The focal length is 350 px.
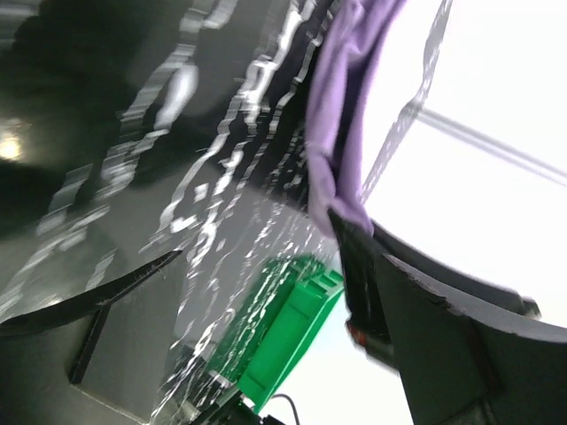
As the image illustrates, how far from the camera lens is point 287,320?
59.3 cm

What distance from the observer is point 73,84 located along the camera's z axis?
3.97 inches

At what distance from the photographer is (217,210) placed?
8.62 inches

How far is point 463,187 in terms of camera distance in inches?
33.48

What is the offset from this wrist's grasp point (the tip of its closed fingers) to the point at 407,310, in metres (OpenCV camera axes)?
(0.042, 0.012, -0.037)

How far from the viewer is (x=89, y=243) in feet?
0.458

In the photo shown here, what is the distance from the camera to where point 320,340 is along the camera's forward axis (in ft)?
3.094

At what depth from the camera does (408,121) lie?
763mm

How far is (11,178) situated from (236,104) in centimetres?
10.6

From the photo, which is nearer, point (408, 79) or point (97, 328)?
point (97, 328)

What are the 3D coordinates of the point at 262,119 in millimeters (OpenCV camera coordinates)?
(-13, -58, 207)

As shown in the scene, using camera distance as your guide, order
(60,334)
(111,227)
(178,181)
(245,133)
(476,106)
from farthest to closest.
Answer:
(476,106), (245,133), (178,181), (111,227), (60,334)

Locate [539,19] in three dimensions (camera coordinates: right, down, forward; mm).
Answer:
(333, -257, 447)

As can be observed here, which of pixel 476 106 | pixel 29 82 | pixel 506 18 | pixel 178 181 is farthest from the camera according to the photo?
pixel 476 106

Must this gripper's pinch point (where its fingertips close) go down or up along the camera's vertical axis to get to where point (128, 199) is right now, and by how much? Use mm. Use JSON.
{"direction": "up", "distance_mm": 26}

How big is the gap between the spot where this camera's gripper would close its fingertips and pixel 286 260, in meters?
0.306

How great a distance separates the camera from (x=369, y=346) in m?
0.229

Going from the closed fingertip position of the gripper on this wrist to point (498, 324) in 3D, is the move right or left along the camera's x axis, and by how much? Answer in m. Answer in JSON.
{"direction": "right", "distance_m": 0.048}

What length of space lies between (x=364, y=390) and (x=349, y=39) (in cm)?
90.6

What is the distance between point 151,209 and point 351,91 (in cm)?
15.4

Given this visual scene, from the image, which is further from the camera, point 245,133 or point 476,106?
point 476,106

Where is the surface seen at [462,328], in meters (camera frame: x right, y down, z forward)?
(0.040, 0.025, 0.076)

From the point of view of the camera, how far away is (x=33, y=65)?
0.090 m

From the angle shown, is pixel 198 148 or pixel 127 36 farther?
pixel 198 148

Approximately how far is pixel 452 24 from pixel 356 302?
51.9 cm

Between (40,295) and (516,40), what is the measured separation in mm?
640

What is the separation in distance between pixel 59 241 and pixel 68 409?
0.072m
